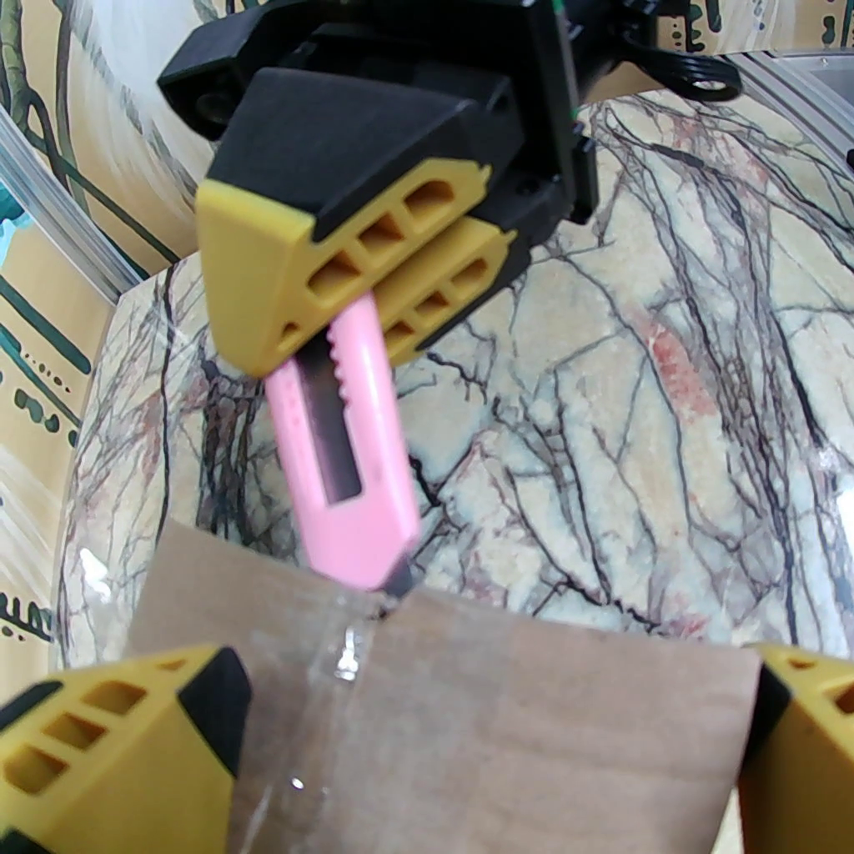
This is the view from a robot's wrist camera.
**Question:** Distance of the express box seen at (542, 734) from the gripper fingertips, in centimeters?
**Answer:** 2.2 centimeters

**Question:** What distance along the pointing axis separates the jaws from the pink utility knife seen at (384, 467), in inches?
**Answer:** 1.0 inches

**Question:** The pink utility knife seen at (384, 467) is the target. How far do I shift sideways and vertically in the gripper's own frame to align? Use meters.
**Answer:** Left 0.012 meters; up 0.026 meters

